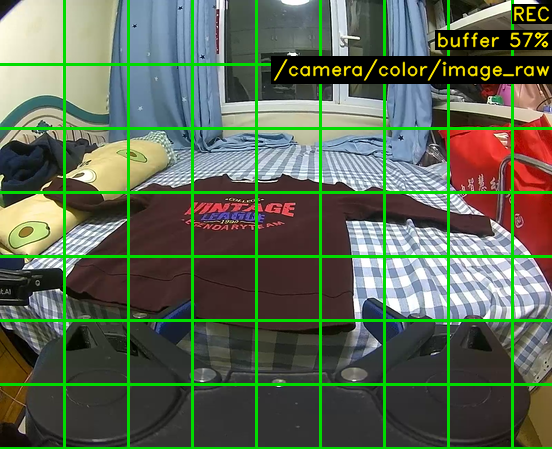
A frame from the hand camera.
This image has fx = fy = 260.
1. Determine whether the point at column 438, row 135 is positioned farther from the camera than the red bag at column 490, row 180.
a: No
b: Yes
b
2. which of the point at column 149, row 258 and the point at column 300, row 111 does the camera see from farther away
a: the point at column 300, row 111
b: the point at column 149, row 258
a
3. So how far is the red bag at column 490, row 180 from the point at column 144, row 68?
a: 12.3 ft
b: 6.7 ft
b
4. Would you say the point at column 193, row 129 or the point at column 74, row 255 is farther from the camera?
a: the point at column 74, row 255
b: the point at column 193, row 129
b
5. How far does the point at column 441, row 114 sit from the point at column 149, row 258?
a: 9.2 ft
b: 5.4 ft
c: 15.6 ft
b
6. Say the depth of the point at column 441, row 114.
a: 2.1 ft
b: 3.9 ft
b
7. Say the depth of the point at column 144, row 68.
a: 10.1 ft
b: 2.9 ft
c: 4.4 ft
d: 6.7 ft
c
